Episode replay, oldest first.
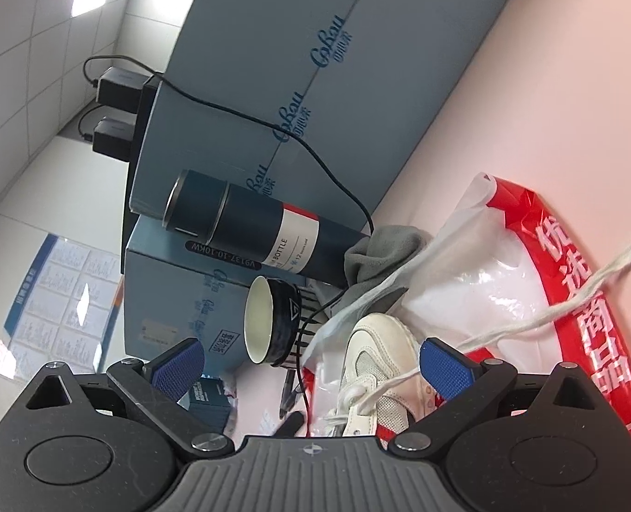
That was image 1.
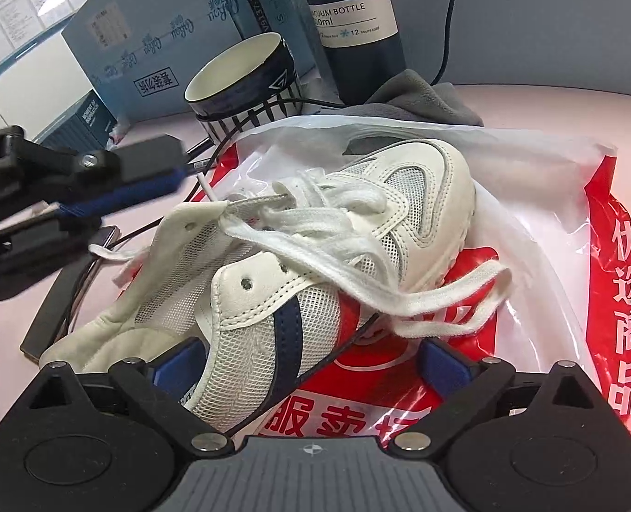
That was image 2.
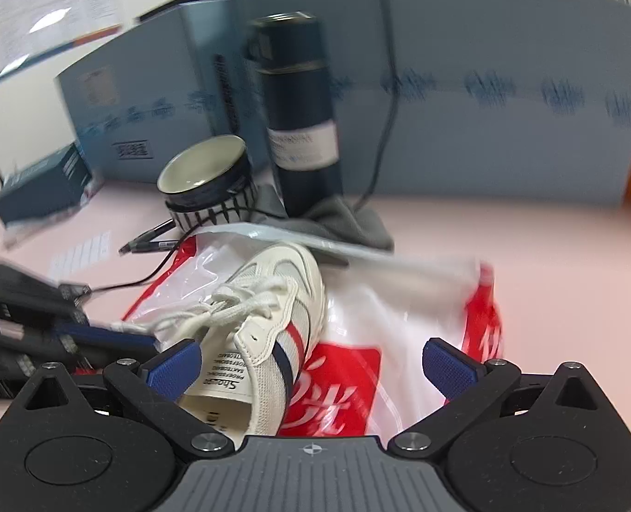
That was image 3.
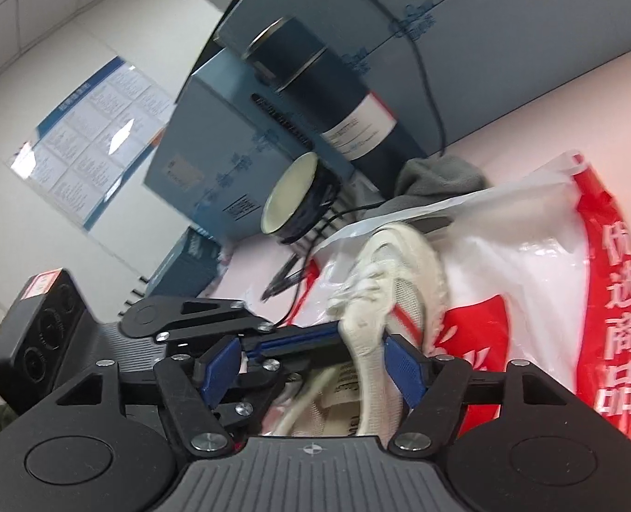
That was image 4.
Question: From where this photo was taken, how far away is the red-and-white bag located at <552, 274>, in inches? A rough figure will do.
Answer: ~7 inches

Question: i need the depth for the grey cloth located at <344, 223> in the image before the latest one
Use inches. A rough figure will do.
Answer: ~12 inches

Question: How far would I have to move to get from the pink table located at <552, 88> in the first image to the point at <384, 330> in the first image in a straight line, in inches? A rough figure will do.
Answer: ~9 inches

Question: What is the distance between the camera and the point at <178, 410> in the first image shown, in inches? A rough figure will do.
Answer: ~3 inches

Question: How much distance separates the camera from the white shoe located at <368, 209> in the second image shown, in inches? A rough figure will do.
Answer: ~5 inches

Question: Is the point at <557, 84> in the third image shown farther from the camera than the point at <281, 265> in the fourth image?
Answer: nope

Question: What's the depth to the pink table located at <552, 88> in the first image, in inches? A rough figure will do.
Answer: ~8 inches

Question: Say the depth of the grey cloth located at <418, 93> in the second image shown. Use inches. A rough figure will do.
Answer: ~8 inches

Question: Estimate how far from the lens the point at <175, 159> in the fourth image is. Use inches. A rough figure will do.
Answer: ~24 inches

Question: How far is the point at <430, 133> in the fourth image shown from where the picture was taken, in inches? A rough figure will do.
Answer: ~14 inches

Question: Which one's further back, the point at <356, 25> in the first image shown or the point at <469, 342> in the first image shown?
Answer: the point at <356, 25> in the first image shown

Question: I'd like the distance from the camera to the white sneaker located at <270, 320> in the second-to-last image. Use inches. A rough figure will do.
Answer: ~8 inches

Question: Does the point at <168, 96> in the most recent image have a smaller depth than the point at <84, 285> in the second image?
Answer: nope

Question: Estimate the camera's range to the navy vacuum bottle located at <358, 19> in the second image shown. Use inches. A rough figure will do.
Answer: ~8 inches

